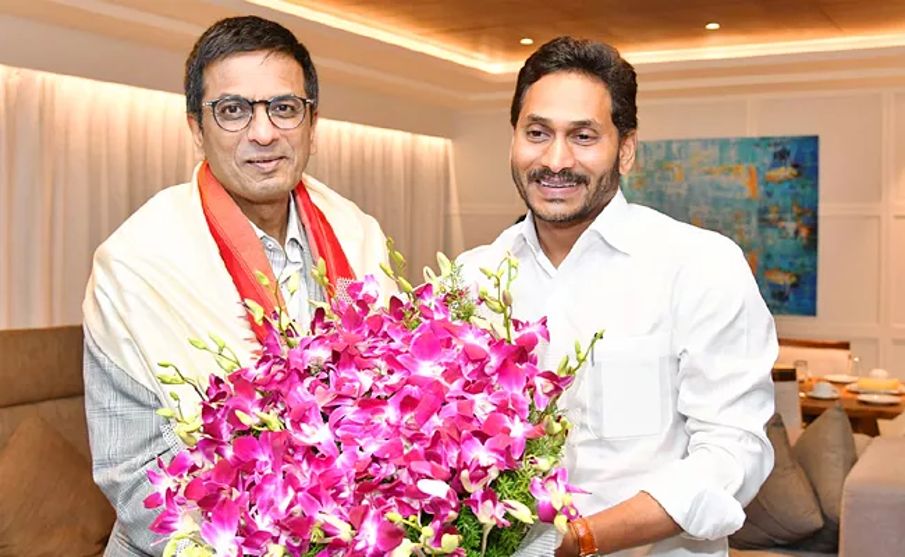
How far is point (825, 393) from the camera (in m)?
5.730
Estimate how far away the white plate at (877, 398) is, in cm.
562.5
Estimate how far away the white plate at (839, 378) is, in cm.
628.1
